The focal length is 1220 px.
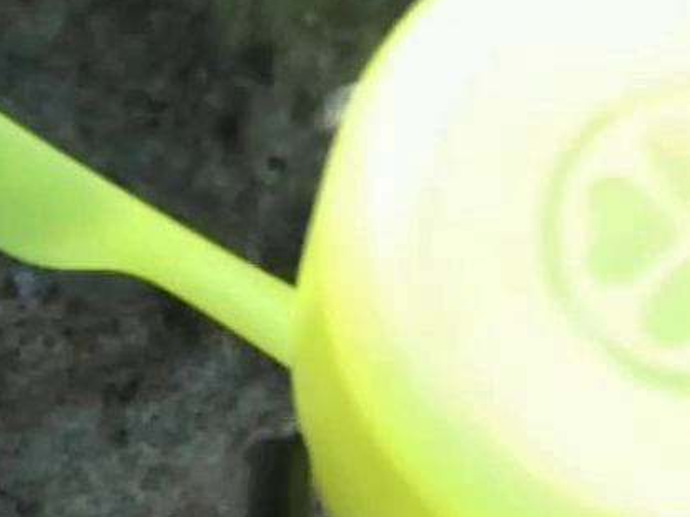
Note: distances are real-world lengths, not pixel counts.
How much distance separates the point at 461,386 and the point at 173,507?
0.584ft

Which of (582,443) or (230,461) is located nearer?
(582,443)

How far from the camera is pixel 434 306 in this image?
8.9cm

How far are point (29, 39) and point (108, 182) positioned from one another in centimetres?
2.7

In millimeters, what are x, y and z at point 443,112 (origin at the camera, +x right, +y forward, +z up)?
(7, 92, 11)

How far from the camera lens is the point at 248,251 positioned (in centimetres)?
22.1

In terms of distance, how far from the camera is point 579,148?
91 mm

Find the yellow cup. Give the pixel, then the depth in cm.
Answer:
(679, 261), 8.9 cm

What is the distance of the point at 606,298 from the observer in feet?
0.291

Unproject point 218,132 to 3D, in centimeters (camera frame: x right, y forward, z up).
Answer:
(-2.1, 20.7, 2.1)

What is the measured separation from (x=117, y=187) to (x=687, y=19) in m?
0.130

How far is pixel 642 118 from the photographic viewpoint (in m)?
0.091

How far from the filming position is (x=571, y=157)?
0.091 metres

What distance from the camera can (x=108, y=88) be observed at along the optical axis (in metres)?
0.199

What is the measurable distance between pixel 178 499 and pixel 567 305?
0.179m

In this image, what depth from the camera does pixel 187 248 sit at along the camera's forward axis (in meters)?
0.214
